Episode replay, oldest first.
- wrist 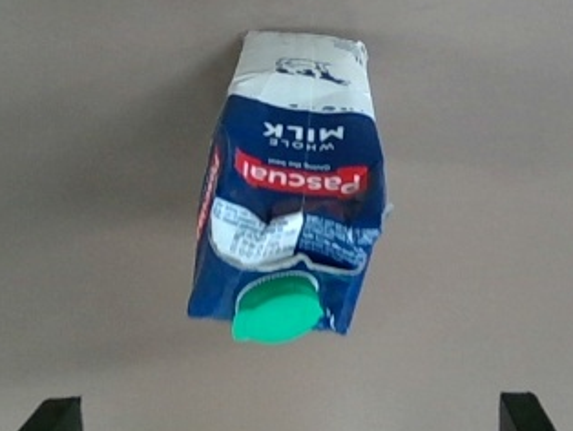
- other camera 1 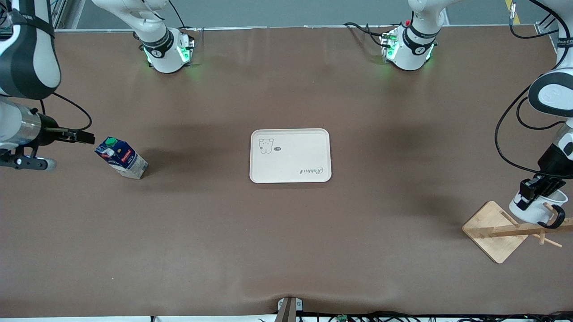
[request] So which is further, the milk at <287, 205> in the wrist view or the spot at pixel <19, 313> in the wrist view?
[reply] The spot at pixel <19, 313> in the wrist view
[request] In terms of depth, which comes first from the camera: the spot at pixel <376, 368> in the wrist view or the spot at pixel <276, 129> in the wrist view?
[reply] The spot at pixel <276, 129> in the wrist view
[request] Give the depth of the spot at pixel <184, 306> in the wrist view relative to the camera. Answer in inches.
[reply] Approximately 20.1 in
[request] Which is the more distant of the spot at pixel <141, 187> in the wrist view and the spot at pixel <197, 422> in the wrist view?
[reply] The spot at pixel <197, 422> in the wrist view
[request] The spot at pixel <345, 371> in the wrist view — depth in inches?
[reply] Approximately 21.3 in
